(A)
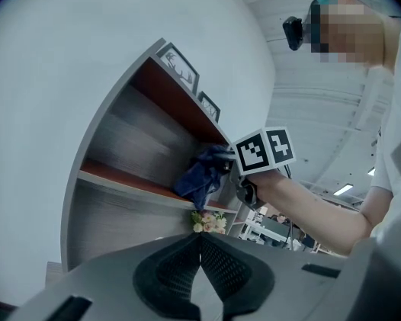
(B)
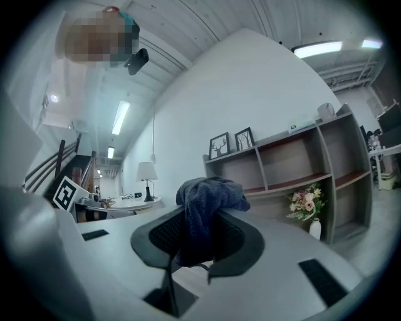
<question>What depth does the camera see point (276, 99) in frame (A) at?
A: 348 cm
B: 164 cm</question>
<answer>B: 164 cm</answer>
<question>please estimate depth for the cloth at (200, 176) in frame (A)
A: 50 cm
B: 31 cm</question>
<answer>B: 31 cm</answer>
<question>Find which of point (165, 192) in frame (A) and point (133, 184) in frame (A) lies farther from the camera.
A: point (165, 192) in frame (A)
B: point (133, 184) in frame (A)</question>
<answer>A: point (165, 192) in frame (A)</answer>
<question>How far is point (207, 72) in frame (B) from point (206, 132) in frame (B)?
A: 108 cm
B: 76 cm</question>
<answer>B: 76 cm</answer>
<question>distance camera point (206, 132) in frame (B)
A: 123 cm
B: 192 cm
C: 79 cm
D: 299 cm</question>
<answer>C: 79 cm</answer>
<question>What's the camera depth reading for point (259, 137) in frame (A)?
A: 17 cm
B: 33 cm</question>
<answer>A: 17 cm</answer>
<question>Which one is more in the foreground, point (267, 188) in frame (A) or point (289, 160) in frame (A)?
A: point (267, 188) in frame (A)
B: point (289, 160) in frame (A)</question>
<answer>B: point (289, 160) in frame (A)</answer>
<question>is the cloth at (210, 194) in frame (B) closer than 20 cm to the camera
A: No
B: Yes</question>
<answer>B: Yes</answer>
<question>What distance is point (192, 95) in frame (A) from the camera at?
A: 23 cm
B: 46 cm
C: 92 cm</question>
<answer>A: 23 cm</answer>
